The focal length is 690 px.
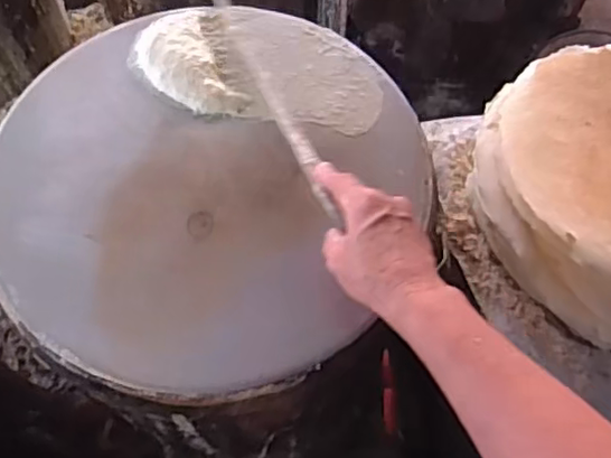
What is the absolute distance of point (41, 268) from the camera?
541 millimetres

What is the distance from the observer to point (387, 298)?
0.449m

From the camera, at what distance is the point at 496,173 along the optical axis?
0.733 meters

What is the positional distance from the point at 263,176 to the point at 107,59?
20.1 centimetres

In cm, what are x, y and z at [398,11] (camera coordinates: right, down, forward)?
(18.7, -43.5, 133.1)

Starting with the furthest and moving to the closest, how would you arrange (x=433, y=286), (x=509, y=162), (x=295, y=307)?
(x=509, y=162)
(x=295, y=307)
(x=433, y=286)

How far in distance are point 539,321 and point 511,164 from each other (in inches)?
6.82

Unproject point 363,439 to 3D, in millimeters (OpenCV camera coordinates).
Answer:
(91, 325, 1115)

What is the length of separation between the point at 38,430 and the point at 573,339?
1.877 ft

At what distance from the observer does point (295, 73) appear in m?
0.629

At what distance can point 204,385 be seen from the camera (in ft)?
1.690

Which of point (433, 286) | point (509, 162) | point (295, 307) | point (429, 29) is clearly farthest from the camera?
point (429, 29)

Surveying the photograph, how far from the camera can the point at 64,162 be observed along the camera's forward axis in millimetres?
580

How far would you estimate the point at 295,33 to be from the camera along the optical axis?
26.05 inches

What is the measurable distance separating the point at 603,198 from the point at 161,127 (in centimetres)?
45.3

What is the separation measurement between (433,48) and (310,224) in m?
0.959

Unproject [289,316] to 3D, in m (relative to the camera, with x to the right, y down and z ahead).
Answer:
(-0.012, 0.065, 0.533)

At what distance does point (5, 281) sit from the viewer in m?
0.540

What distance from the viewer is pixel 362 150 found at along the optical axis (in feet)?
1.972

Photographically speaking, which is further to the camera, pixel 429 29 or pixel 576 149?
pixel 429 29

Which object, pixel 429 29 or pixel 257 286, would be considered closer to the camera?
pixel 257 286

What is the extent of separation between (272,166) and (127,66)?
0.180 m

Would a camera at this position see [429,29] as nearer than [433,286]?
No
